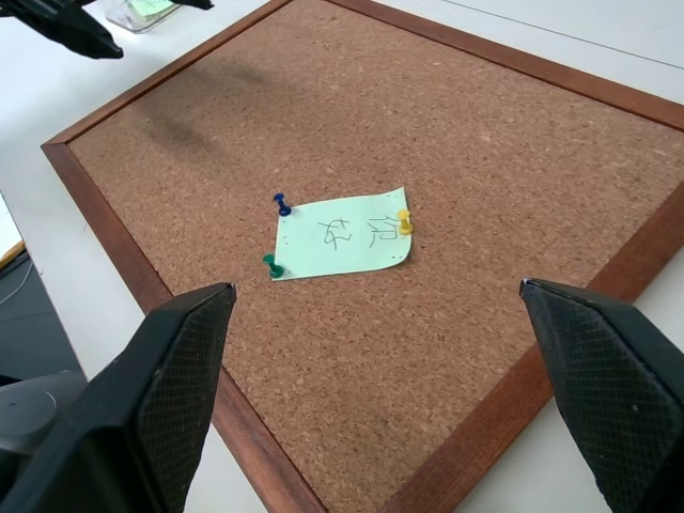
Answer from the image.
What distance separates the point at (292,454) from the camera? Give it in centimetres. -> Approx. 17.8 cm.
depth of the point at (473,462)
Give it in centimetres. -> Approx. 16.1 cm.
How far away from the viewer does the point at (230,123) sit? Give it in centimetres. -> Approx. 31.1 cm.
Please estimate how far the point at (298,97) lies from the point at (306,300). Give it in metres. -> Approx. 0.170 m.
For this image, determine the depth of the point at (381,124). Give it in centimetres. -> Approx. 27.6 cm.
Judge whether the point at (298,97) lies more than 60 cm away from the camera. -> No.
